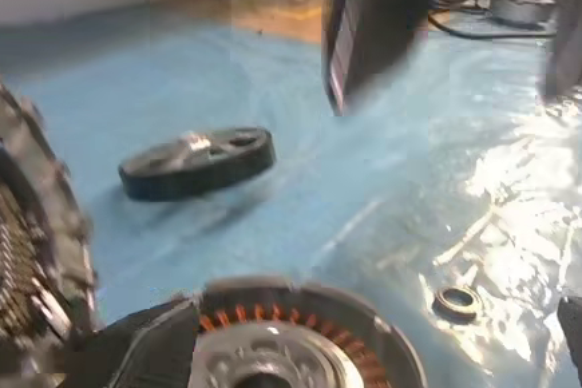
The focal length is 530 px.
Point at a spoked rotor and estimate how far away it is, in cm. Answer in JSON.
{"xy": [194, 163], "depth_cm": 25.5}
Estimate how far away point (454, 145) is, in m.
0.36
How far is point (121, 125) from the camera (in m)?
0.34
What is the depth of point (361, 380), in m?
0.14
